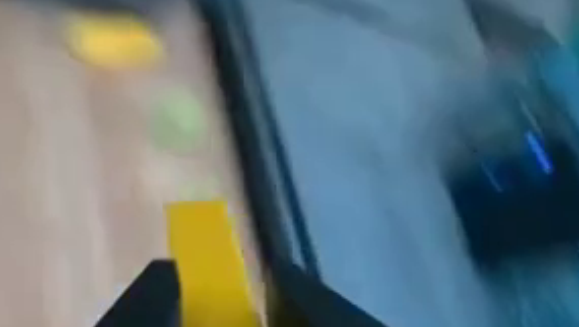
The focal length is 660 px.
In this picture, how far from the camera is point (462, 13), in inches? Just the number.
141.6

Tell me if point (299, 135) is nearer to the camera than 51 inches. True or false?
false

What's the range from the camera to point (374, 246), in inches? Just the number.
87.7

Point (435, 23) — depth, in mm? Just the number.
3305

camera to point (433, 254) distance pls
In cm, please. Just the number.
249.2

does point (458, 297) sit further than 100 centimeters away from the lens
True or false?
true

